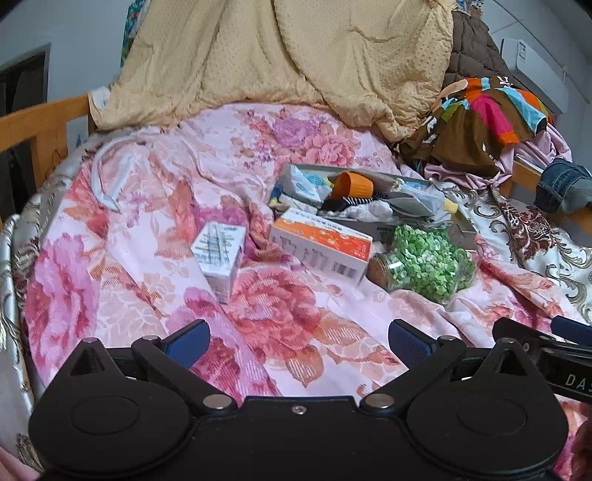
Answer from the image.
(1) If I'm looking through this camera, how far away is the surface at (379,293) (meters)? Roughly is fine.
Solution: Estimated at 0.32 meters.
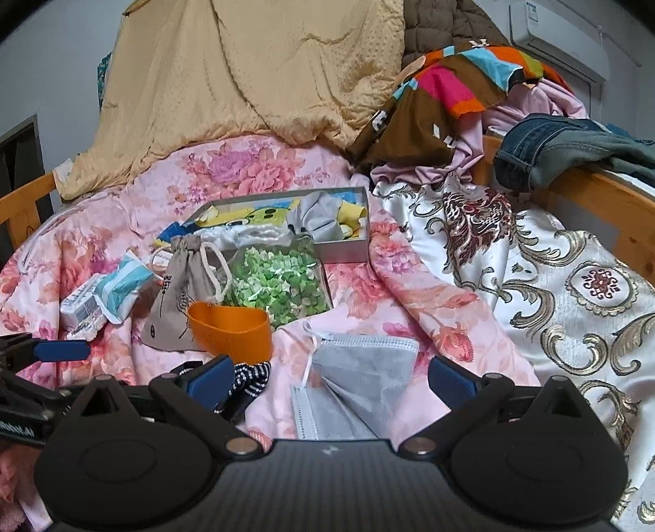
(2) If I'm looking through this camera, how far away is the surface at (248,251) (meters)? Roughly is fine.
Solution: Estimated at 0.39 meters.
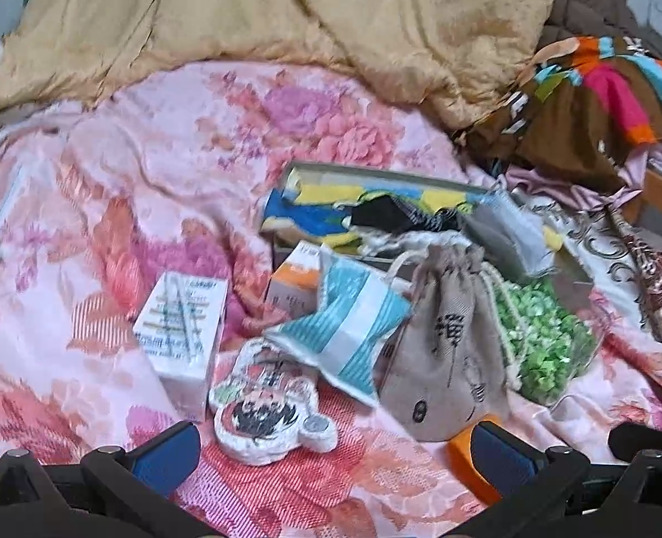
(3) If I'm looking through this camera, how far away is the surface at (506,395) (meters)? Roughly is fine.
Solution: Estimated at 0.28 meters.
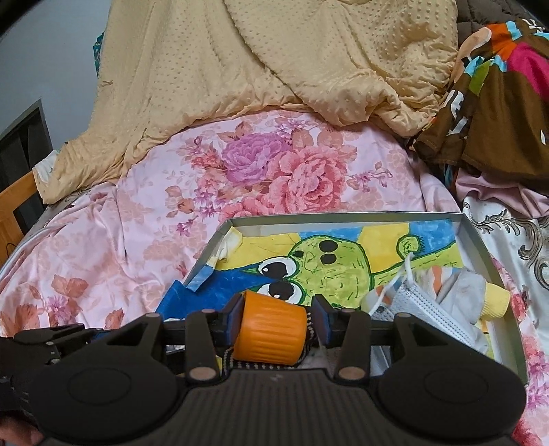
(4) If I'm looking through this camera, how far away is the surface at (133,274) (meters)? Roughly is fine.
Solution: Estimated at 0.32 meters.
